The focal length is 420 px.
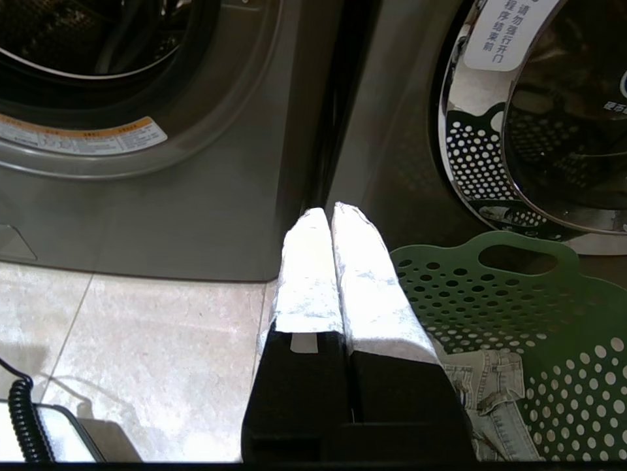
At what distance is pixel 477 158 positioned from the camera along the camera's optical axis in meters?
0.504

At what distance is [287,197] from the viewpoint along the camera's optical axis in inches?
25.45

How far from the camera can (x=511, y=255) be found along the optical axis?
58.3 cm

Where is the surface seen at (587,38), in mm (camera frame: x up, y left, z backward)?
(179, -248, -392)

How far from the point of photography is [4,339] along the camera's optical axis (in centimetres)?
72.2

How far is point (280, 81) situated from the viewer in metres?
0.479

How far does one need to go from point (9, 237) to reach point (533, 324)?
903mm

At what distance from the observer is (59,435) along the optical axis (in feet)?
1.475

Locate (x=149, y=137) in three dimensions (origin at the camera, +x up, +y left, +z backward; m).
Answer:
(0.133, 0.221, -0.565)

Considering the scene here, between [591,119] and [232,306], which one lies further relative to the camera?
[232,306]

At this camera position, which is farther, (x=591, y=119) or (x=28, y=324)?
(x=28, y=324)

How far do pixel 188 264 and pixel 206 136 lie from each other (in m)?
0.308

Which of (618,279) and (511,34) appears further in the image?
(618,279)

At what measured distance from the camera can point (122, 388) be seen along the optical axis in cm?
70.9

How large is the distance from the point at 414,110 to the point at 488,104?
0.075m

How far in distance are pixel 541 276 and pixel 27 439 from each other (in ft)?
2.169

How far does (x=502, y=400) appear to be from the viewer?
68.3 centimetres
